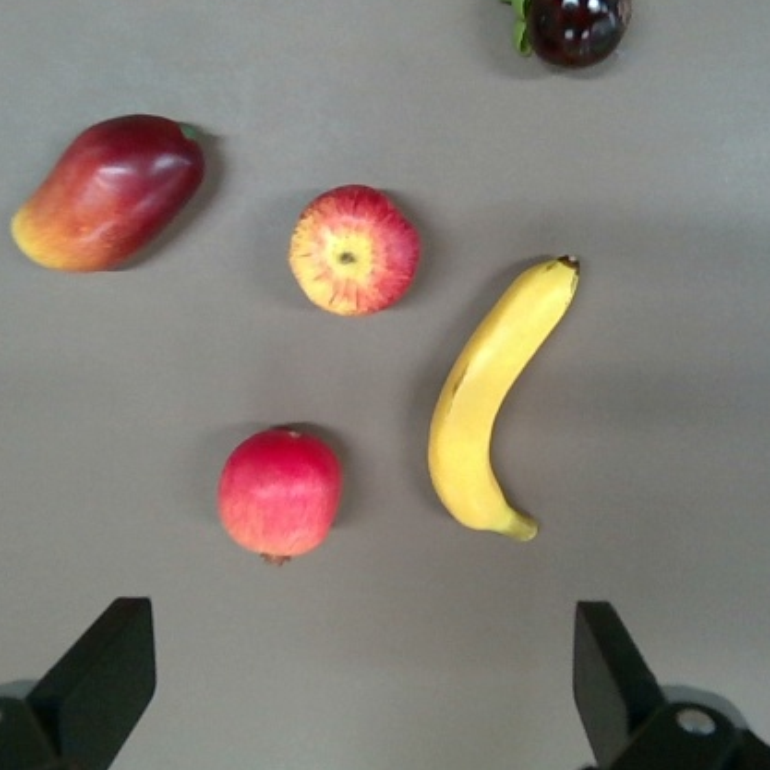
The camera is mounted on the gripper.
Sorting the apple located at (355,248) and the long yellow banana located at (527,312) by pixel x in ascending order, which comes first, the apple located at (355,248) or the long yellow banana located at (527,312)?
The apple

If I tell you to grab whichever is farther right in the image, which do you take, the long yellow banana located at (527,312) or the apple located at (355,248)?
The long yellow banana

